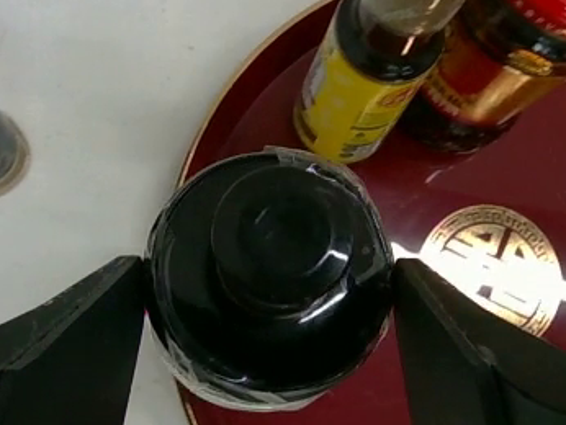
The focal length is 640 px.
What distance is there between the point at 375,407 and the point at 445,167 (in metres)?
0.12

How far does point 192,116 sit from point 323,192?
0.650 ft

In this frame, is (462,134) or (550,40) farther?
(462,134)

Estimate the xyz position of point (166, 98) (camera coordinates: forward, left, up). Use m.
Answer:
(0.304, 0.056, 0.054)

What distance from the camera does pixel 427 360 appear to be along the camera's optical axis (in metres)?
0.12

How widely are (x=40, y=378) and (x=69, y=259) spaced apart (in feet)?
0.68

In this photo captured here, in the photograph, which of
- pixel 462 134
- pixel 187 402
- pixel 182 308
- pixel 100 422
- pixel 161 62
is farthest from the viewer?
pixel 161 62

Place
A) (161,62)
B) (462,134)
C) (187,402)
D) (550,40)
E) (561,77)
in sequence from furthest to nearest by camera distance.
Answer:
1. (161,62)
2. (462,134)
3. (187,402)
4. (561,77)
5. (550,40)

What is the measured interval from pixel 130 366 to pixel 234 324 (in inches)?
0.97

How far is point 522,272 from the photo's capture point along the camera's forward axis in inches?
11.92

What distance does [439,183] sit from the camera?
1.006ft

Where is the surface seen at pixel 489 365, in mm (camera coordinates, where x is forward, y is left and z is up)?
(84, -27, -20)

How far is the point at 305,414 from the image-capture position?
28.2 centimetres

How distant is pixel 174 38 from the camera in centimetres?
31.0

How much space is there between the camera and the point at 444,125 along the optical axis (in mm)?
277

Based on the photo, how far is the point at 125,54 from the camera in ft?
1.00

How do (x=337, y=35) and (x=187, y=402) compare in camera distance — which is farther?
(x=187, y=402)

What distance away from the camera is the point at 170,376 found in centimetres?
28.2

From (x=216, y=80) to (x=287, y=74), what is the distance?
0.03m

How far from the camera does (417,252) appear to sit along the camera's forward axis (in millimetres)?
299

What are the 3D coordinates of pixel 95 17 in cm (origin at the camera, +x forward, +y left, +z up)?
(30.8, 9.1, 9.5)

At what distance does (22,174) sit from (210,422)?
13.9cm

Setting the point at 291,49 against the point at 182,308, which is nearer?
the point at 182,308
